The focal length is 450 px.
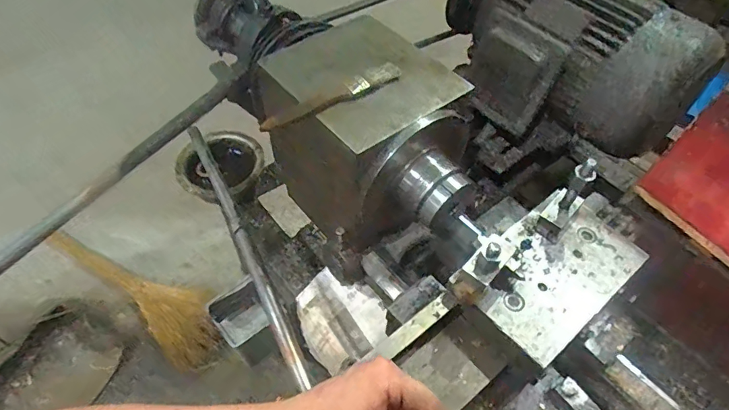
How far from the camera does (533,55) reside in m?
0.583

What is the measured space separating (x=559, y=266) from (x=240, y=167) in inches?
20.79

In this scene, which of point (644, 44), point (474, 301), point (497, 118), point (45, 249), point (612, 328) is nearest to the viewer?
point (474, 301)

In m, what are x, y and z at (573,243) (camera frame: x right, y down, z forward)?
(0.217, 0.040, 0.472)

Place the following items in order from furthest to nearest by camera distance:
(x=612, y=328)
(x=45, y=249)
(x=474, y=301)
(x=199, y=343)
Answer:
(x=45, y=249) → (x=199, y=343) → (x=612, y=328) → (x=474, y=301)

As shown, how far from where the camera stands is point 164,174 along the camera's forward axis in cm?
157.5

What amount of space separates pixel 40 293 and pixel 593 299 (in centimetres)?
167.5

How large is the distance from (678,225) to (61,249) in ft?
5.451

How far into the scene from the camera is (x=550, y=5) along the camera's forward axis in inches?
24.49

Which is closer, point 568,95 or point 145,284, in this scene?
point 568,95

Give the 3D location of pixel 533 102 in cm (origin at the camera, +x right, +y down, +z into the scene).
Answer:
(23.1, -14.0, 62.1)

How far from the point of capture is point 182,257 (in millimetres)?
1523

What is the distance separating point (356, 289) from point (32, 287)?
4.514ft

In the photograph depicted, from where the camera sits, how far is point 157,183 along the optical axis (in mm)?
1586

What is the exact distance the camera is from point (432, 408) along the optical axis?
293 mm

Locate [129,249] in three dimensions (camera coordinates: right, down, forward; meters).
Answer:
(-0.851, 0.159, 1.642)

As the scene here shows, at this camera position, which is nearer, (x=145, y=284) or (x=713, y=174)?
(x=713, y=174)

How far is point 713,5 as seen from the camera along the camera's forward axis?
3.259ft

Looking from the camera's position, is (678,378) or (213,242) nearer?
(678,378)

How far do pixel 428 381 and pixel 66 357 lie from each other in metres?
1.289

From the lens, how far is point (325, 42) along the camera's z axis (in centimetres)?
50.0

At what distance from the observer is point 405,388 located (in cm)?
29.2

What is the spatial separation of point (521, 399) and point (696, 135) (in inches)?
12.41
